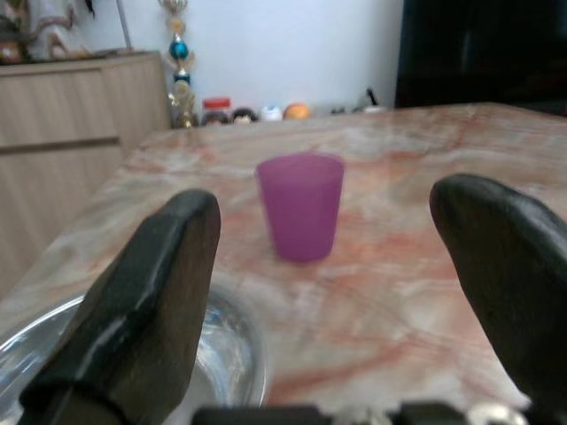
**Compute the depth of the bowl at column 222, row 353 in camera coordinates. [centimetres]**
20.5cm.

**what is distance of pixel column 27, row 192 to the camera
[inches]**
36.6in.

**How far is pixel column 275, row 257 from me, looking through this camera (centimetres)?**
31.3cm.

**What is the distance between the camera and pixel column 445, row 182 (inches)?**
3.8in.

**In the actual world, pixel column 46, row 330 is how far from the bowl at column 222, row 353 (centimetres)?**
11.3cm.

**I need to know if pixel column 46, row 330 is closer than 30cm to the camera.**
Yes.

